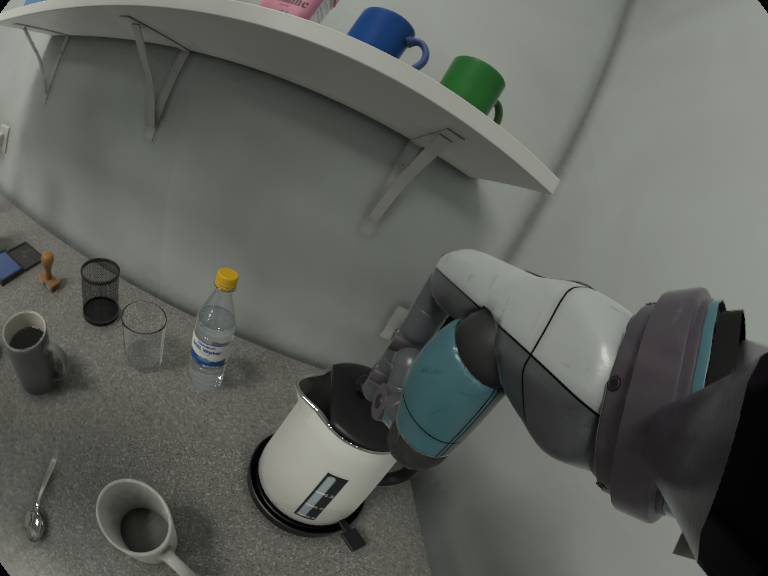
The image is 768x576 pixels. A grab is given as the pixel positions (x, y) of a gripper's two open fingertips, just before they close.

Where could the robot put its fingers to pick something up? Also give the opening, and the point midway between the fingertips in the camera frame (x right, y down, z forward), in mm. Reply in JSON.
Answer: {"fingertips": [[119, 342], [168, 344]], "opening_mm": 84, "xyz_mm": [-366, 85, 320]}

